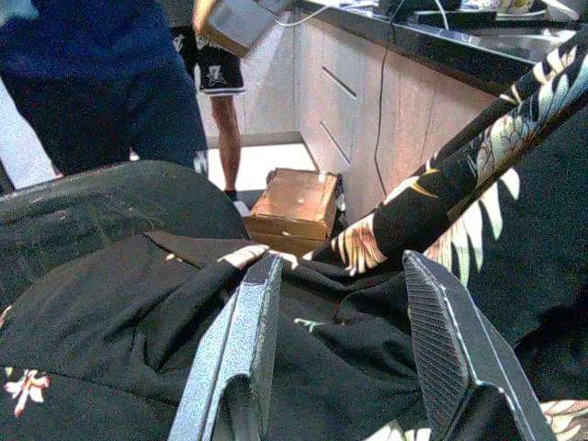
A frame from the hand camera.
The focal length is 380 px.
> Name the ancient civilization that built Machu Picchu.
The Inca
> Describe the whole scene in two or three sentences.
A two-fingered gripper is held over black fabric with a pale floral print, which is draped over a dark surface. Behind it, people in dark clothing stand near a counter with a black top and wood-look cabinets. A brown cardboard box sits on the floor beside the cabinets.
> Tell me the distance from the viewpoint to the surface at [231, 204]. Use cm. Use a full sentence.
Along the camera's viewing axis, the surface at [231, 204] is 48.0 centimeters out.
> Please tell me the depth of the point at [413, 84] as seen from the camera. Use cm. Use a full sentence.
The z-distance from the camera to the point at [413, 84] is 81.4 centimeters.
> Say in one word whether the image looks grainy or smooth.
Grainy
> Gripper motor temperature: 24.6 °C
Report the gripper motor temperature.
24.6 °C
